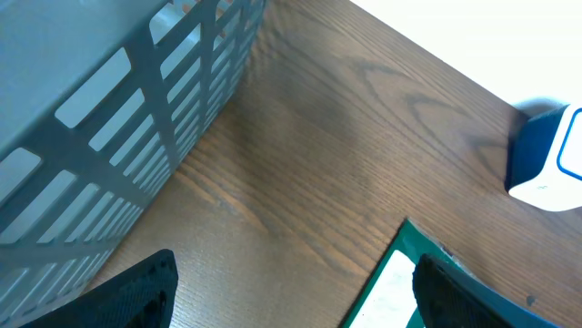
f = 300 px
**Question:** Report fingertip-to-green packet range. In inches, please. Reply in plain English.
**Answer:** Roughly 10.8 in.

